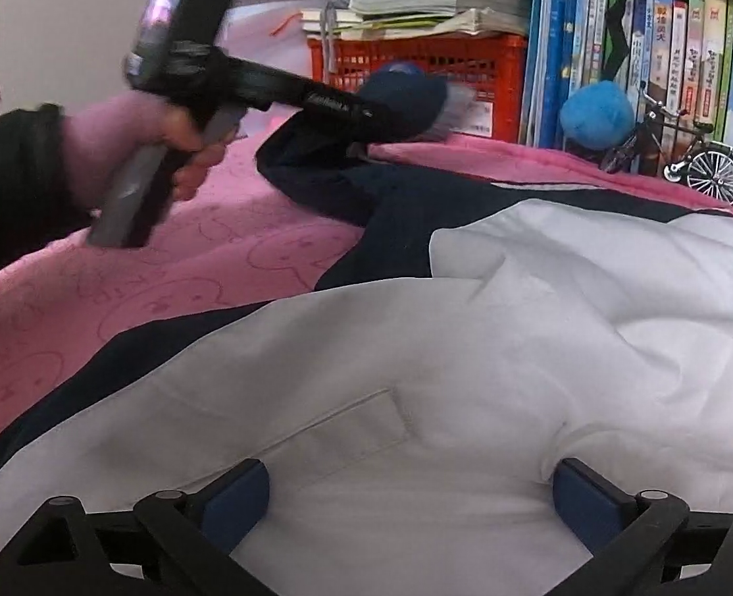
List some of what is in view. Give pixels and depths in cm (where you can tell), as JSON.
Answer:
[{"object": "navy sleeve", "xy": [335, 163]}, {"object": "pink sheet", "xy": [153, 270], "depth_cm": 31.3}, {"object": "red crate", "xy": [426, 61], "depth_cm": 57.6}, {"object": "bookshelf", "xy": [732, 66], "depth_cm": 35.9}]

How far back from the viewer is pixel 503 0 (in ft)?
1.567

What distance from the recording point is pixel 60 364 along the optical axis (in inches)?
9.03

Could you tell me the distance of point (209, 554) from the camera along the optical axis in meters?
0.069

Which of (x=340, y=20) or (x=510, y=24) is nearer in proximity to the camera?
(x=510, y=24)

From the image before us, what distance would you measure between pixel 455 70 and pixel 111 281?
455mm

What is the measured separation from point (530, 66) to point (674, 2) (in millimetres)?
183

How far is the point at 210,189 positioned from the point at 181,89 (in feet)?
0.719

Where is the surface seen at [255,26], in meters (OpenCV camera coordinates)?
(-0.172, -0.408, 0.647)

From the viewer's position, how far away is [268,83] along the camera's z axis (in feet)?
0.899

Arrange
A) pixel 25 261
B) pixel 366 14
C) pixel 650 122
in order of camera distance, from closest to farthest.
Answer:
pixel 25 261 < pixel 650 122 < pixel 366 14

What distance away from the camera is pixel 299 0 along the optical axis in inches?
26.67

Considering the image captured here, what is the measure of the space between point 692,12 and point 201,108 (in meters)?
0.471

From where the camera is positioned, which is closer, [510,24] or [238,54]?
[510,24]

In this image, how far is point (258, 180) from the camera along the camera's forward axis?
1.540 ft

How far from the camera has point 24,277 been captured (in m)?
0.335

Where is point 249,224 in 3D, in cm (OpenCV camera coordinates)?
(-8.9, -5.7, 36.7)

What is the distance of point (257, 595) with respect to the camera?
5.8cm
